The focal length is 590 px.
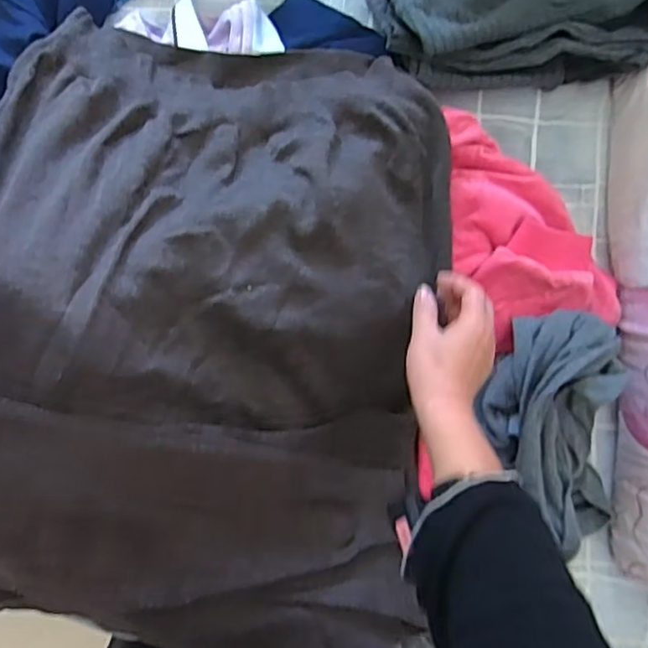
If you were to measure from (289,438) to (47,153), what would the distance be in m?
0.328

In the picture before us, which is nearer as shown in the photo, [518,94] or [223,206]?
[223,206]

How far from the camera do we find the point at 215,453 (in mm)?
486

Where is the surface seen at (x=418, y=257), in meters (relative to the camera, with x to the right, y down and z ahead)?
(0.090, -0.065, 0.571)

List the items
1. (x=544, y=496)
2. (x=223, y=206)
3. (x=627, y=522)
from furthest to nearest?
(x=627, y=522)
(x=544, y=496)
(x=223, y=206)

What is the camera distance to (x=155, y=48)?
21.60 inches

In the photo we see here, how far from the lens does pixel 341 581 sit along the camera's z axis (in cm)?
58.3

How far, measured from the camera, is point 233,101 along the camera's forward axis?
555 mm

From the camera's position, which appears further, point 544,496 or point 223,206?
point 544,496

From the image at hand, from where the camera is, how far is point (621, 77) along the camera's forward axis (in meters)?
0.649

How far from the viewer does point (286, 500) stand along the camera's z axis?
561 millimetres

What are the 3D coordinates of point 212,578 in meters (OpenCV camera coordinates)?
(-0.098, 0.219, 0.523)

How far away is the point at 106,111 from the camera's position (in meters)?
0.509

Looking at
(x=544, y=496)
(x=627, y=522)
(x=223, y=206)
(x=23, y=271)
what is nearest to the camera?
(x=23, y=271)

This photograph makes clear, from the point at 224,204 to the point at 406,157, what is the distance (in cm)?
18.1

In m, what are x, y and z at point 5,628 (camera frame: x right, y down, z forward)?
(-0.567, 0.537, 1.054)

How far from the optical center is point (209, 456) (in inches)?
19.04

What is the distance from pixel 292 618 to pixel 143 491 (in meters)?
0.203

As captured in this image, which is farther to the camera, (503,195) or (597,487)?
(597,487)

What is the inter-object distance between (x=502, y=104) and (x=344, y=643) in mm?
589

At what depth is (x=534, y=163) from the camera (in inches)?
26.47

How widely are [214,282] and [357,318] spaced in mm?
136

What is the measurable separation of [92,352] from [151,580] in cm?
20.0
